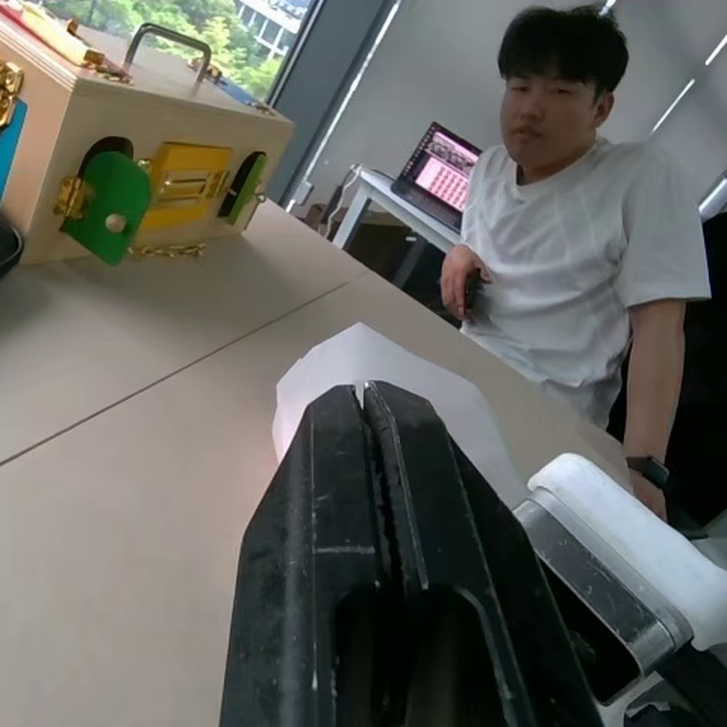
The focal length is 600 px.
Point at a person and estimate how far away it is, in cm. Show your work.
Location: (576, 244)
Edge pixels: (461, 231), (708, 279)
Apparent size = sqrt((708 - 461)^2 + (279 - 231)^2) = 252 px
Actual size: about 44.5 cm
Depth = focal length * actual size / apparent size = 600 * 44.5 / 252 = 106.0 cm
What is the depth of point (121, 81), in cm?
38.2
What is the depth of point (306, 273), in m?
0.658
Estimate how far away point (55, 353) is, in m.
0.348
